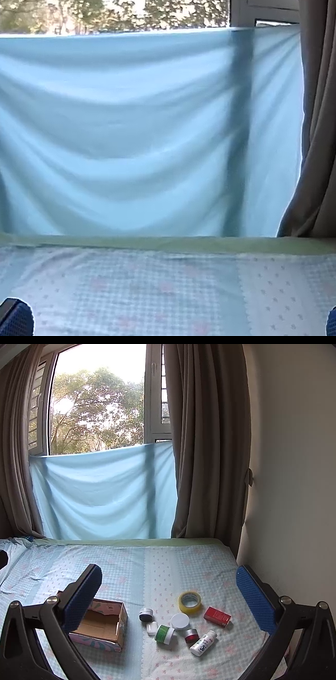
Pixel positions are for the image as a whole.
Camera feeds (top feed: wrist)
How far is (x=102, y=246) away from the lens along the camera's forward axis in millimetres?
998

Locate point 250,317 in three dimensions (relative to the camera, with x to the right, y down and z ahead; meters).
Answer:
(0.189, 0.340, 0.729)

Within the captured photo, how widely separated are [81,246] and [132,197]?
30.2 cm

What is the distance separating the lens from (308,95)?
0.929 metres

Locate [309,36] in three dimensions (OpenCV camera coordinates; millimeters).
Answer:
(385, -374, 866)

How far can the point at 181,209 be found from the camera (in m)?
1.249

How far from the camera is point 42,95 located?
3.709 ft

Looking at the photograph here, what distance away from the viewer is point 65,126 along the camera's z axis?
116.3 centimetres

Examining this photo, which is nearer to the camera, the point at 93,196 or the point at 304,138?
the point at 304,138

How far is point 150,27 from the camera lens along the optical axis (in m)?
1.076

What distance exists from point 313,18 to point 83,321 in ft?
3.195

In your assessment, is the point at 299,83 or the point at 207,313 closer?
the point at 207,313

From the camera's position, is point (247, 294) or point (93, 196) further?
point (93, 196)

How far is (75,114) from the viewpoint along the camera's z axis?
1.148 meters

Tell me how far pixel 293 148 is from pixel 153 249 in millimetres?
581

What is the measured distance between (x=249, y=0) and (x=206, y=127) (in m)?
0.443

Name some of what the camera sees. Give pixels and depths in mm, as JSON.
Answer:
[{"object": "bed", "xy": [159, 293], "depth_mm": 822}]

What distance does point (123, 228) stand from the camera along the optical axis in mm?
1290
